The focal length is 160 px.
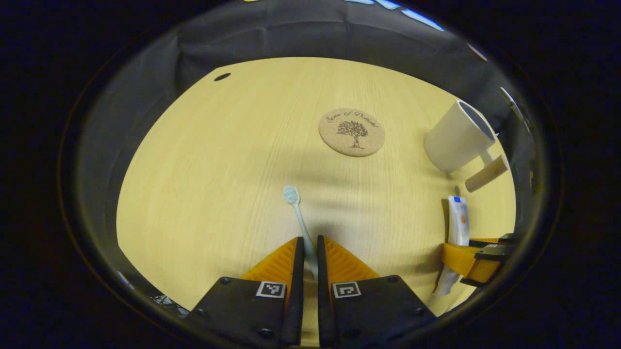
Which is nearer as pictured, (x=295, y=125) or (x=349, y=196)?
(x=349, y=196)

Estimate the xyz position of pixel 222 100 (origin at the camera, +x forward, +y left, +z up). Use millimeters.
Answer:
(247, 183, 187)

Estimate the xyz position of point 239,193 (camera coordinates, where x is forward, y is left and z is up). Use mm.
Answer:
(166, 82, -19)

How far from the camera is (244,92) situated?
252 mm

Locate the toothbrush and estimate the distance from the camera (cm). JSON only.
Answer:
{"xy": [301, 223], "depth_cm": 15.2}

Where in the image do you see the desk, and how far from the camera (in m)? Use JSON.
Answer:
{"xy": [218, 169], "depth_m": 0.179}

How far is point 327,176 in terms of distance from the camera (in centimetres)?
17.6

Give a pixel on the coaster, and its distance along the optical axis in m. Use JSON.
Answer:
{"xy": [351, 132], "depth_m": 0.199}

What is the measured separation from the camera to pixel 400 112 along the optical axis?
23.1cm

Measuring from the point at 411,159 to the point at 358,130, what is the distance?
3.61 inches

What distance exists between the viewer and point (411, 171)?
18.0 centimetres

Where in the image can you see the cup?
[458,137]

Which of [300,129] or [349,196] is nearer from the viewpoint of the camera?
[349,196]

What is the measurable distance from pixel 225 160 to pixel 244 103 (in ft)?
0.450

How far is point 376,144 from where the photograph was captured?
19.3 cm

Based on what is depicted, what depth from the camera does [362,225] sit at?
0.153m

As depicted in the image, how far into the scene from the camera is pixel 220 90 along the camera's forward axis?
0.267m

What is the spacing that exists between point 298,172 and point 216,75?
49.5 cm

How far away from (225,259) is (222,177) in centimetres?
11.4

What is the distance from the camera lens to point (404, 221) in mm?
153
